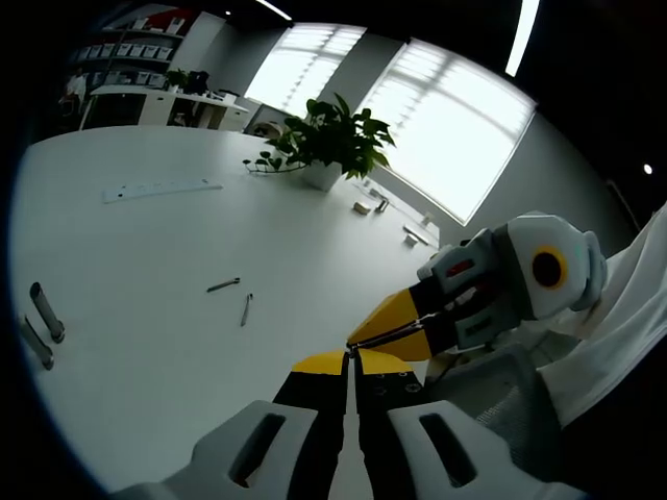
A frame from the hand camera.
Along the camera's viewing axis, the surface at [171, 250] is 24cm out.
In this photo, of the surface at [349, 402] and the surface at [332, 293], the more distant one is the surface at [332, 293].
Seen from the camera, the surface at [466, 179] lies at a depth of 203cm.
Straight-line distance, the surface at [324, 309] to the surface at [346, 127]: 66cm.
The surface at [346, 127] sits 71cm from the camera.
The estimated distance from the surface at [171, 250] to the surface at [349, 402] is 31cm.
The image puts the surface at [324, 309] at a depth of 32cm.
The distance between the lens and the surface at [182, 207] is 31cm.
